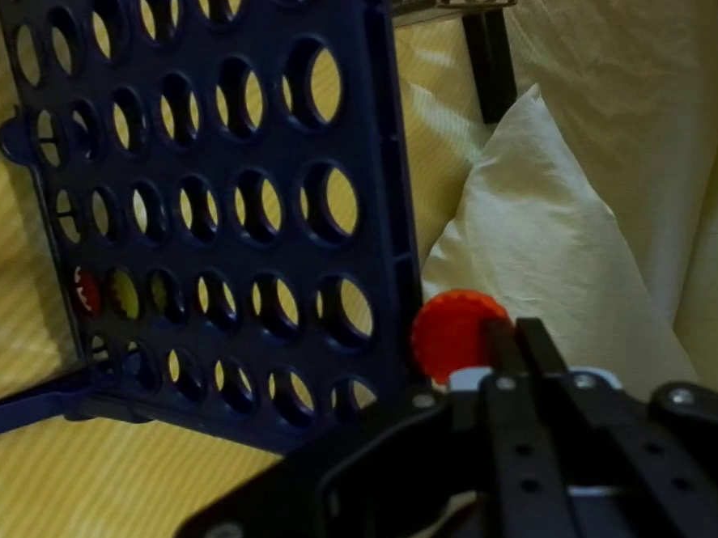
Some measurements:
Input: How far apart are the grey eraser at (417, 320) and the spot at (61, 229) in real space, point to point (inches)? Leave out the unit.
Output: Not in frame
Input: In terms of distance from the camera, by what margin does the spot at (543, 191) exceed the blue grid at (219, 155) (inches)? Leave out the unit.
Output: 12.4
